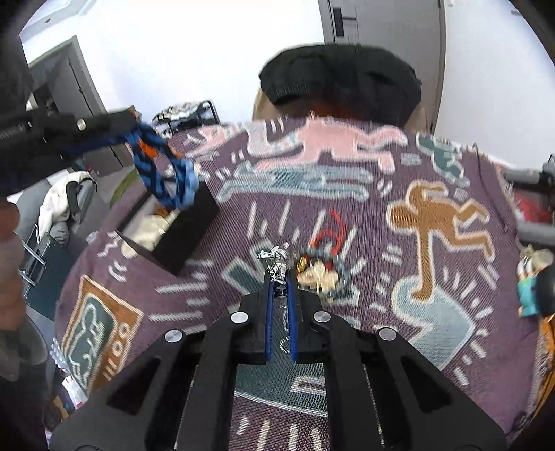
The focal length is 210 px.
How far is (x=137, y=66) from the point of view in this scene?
134.0cm

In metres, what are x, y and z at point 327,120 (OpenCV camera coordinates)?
(0.100, -0.203, 0.383)

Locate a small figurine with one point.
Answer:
[531,281]

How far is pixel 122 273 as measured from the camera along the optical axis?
26.0 cm

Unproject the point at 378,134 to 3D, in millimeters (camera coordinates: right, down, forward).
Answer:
(191, -167, 347)

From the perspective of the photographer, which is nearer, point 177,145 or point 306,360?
point 306,360

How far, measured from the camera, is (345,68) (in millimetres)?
456

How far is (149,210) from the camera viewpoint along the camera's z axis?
11.27 inches

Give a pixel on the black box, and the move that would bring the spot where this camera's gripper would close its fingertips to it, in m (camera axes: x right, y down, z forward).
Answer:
[184,229], offset (-0.115, -0.028, 0.113)

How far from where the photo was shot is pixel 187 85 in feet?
4.998

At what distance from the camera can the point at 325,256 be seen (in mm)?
230

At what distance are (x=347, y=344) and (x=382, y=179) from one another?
0.285 metres

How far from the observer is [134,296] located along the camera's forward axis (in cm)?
23.2

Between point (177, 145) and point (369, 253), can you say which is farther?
point (177, 145)

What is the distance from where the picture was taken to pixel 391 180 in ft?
0.935

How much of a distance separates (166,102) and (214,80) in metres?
0.627

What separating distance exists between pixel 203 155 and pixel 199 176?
0.254 feet

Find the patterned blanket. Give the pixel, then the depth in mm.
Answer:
[434, 295], 172 mm

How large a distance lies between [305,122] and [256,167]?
5.71 inches

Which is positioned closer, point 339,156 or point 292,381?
point 292,381
